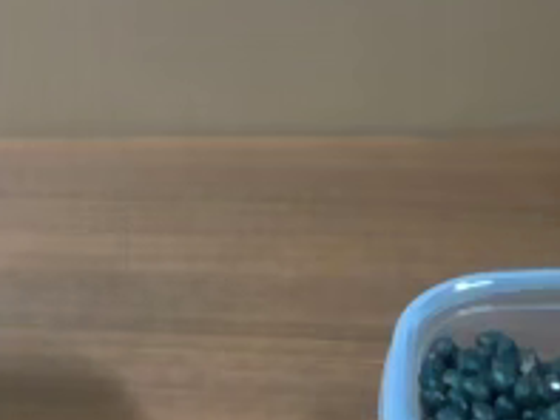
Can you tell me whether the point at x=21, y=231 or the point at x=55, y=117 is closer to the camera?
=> The point at x=21, y=231.
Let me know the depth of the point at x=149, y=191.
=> 57.5 centimeters.
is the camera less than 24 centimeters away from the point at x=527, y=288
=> No.
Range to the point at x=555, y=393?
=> 30.2 centimeters.
